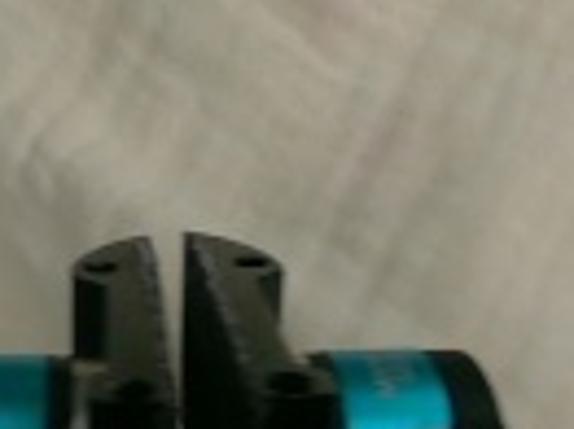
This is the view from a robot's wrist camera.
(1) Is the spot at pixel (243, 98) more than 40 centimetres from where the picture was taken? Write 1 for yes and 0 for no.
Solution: 0
